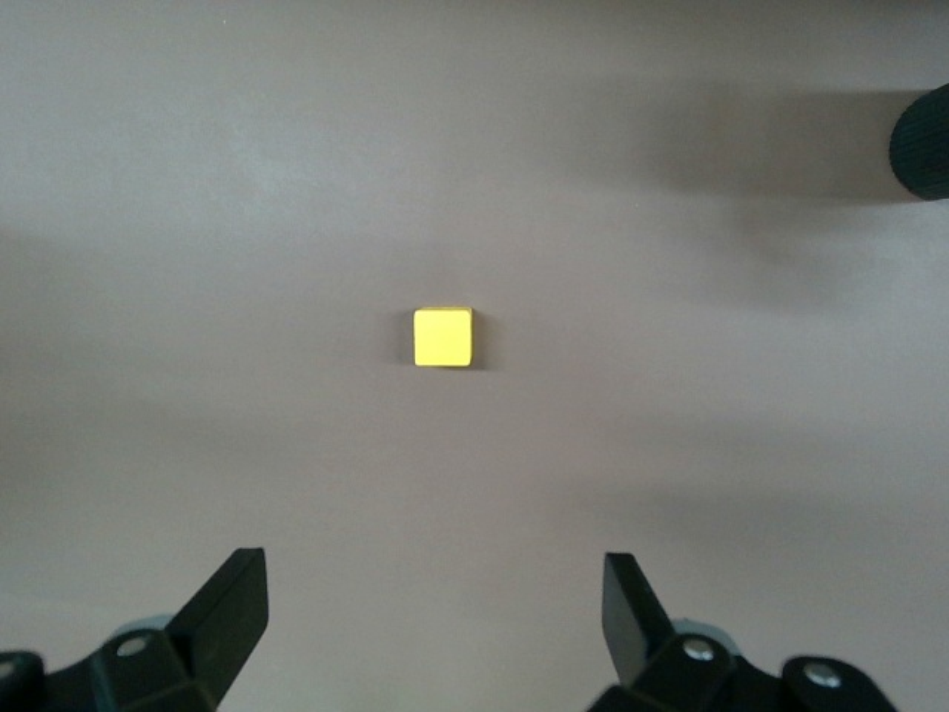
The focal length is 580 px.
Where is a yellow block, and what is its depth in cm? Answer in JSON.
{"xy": [442, 327], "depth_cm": 51.0}
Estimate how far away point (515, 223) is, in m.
0.536
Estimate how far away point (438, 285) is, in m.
0.549
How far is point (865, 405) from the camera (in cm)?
54.4
